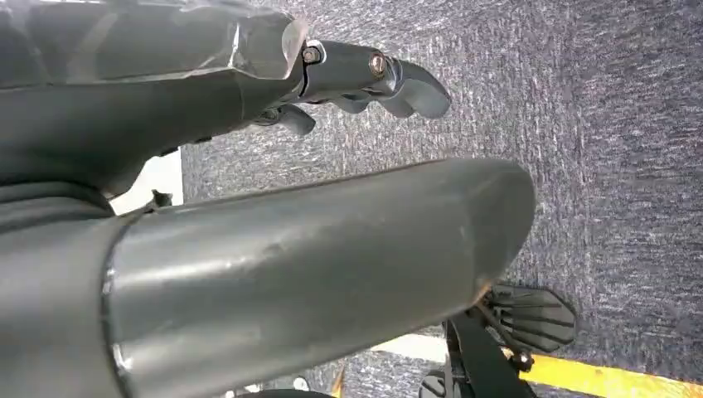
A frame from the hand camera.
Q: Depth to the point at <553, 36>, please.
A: 52.5 centimeters
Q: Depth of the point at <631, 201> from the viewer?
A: 48.4 centimeters
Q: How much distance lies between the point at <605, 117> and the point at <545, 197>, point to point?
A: 13.7 centimeters
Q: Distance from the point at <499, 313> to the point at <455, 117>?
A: 33.8 centimeters
